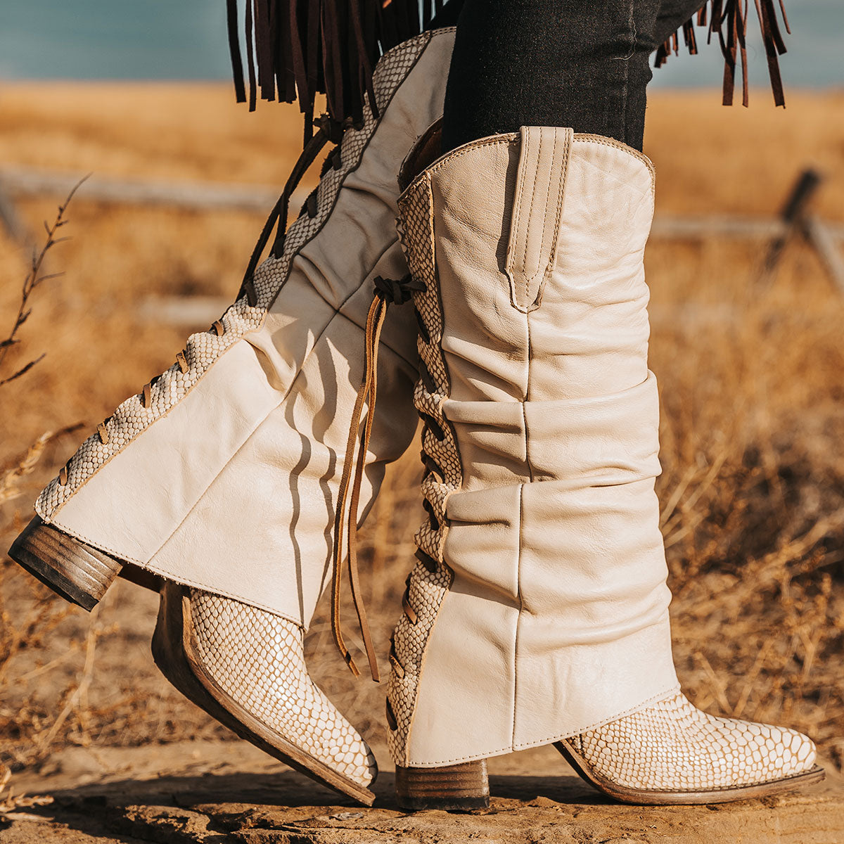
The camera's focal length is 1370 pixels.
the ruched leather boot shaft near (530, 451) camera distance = 86 cm
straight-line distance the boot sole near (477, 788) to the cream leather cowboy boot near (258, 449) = 26 cm
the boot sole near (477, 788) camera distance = 90 cm
